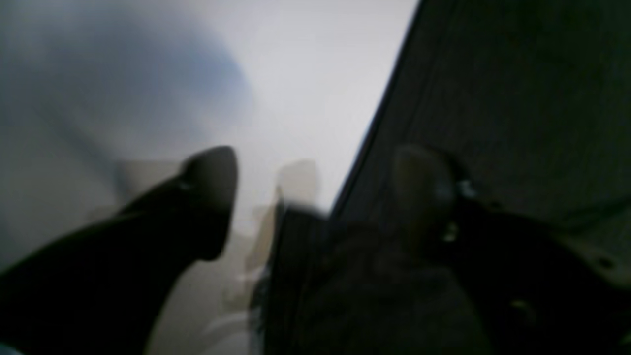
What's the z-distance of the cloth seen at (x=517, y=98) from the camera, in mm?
191 millimetres

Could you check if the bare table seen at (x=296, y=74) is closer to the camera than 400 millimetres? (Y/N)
Y

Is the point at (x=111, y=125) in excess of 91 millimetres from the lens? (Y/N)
Y

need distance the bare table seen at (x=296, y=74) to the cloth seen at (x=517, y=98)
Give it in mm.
159 millimetres

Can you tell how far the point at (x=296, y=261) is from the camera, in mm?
196 millimetres

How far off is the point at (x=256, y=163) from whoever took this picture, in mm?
189 millimetres

